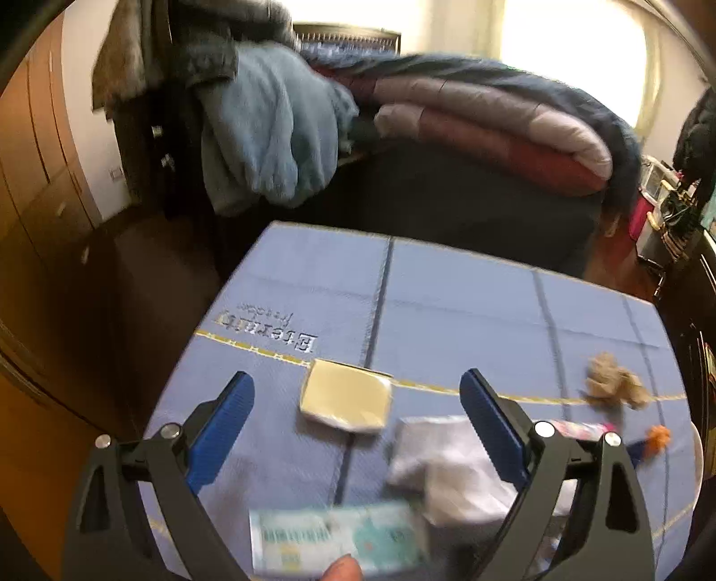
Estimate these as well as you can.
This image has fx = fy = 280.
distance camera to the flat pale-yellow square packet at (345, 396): 0.15 m
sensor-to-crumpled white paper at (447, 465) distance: 0.11 m
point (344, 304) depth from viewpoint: 0.23 m
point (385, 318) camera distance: 0.22 m
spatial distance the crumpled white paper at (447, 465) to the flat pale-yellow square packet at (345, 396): 0.07 m
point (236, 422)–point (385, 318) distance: 0.15 m
